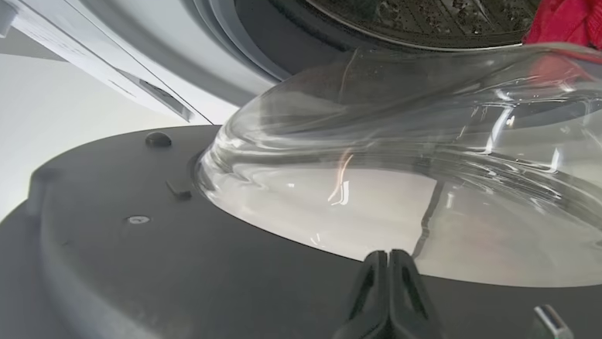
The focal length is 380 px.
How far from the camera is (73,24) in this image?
0.317m

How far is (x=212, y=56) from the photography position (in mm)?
339

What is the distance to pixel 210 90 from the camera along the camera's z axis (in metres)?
0.399

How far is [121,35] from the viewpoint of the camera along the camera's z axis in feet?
1.056

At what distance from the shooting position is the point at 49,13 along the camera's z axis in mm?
307
